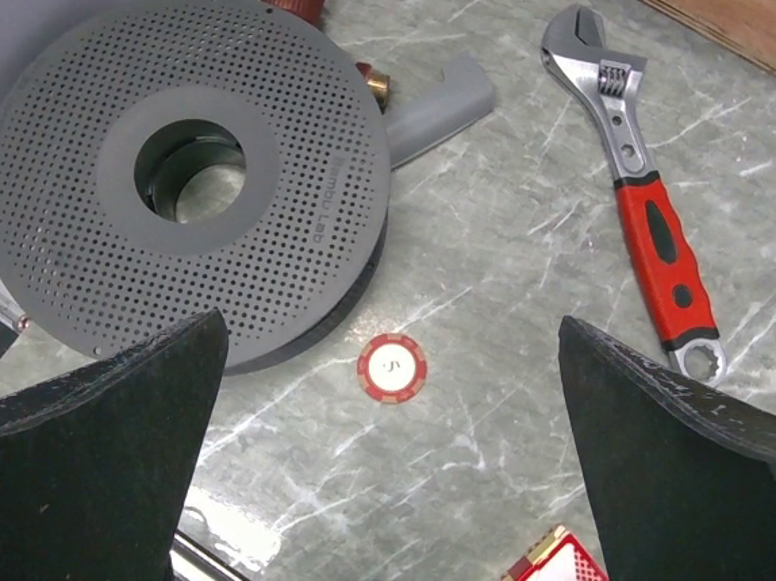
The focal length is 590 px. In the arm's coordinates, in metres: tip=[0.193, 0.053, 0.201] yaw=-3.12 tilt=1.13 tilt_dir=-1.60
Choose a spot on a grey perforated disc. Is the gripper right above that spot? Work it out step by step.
Grey perforated disc: at (210, 60)
Spot straight below the gripper: (370, 371)
Error right in the image: about -0.089 m
Error up in the image: about 0.153 m
Image right, in the arm's axes = (cos(yaw), sin(yaw)) = (cos(-3.12), sin(-3.12)) = (-1.000, -0.022)
Image up, in the arm's axes = (-sin(yaw), cos(yaw)) = (0.022, -1.000)
Move = error right * image right + error up * image up = -0.089 * (-1.000, -0.022) + 0.153 * (0.022, -1.000) = (0.092, -0.151) m
Target = tip + move = (0.193, 0.053) + (0.092, -0.151) = (0.285, -0.098) m
Distance to move = sqrt(0.092^2 + (-0.151)^2) = 0.177 m
Lined up (within 0.02 m)? 0.177 >= 0.02, so no
